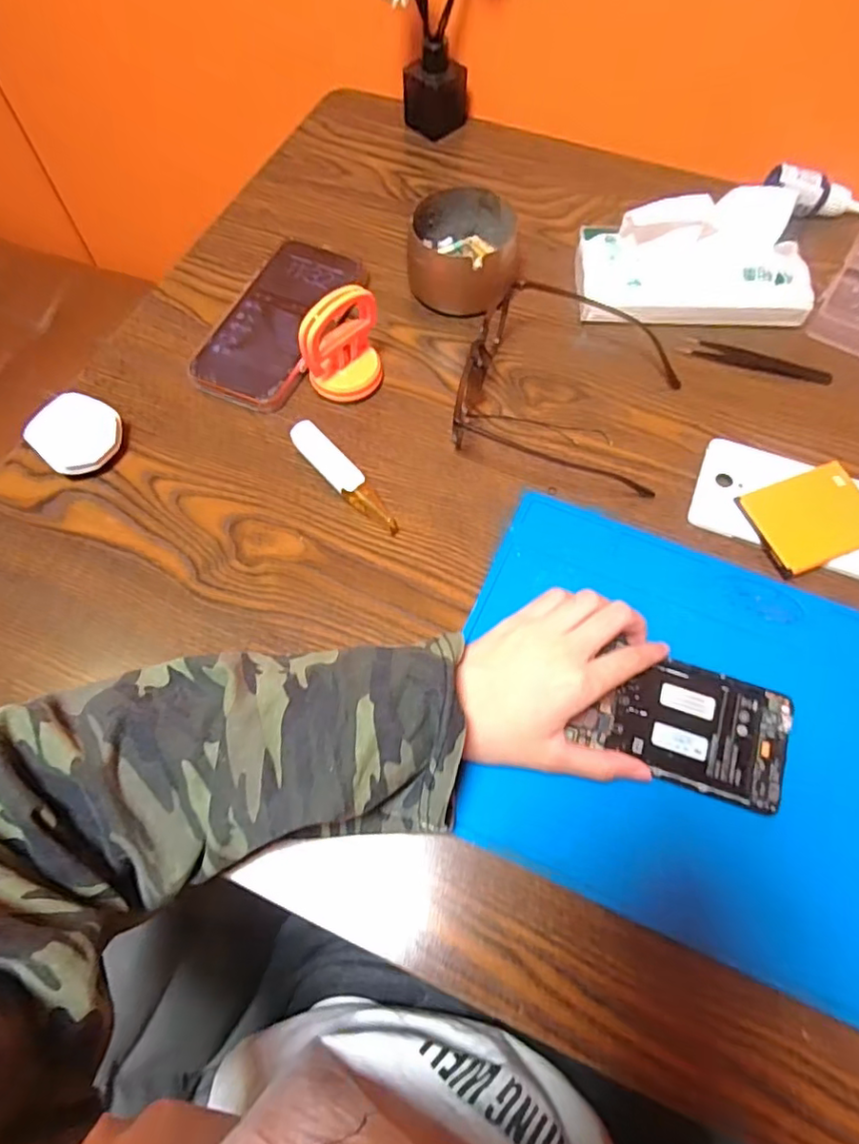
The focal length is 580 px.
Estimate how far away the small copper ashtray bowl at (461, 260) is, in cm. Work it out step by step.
Edges: (461, 185), (461, 319)
Actual size parallel to the image plane: about 10.8 cm
Apparent size = 319 - 185 = 134 px
Depth = focal length * actual size / apparent size = 580 * 10.8 / 134 = 46.7 cm
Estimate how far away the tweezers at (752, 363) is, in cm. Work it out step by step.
Edges: (695, 347), (832, 380)
Actual size parallel to the image plane: about 10.8 cm
Apparent size = sqrt((832 - 695)^2 + (380 - 347)^2) = 141 px
Depth = focal length * actual size / apparent size = 580 * 10.8 / 141 = 44.4 cm
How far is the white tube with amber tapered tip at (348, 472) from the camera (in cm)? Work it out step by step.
Edges: (292, 427), (397, 532)
Actual size parallel to the image plane: about 10.3 cm
Apparent size = sqrt((397 - 292)^2 + (532 - 427)^2) = 148 px
Depth = focal length * actual size / apparent size = 580 * 10.3 / 148 = 40.4 cm
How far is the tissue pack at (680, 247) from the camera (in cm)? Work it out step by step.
Edges: (574, 265), (807, 265)
Actual size parallel to the image plane: about 18.3 cm
Apparent size = 807 - 574 = 233 px
Depth = focal length * actual size / apparent size = 580 * 18.3 / 233 = 45.6 cm
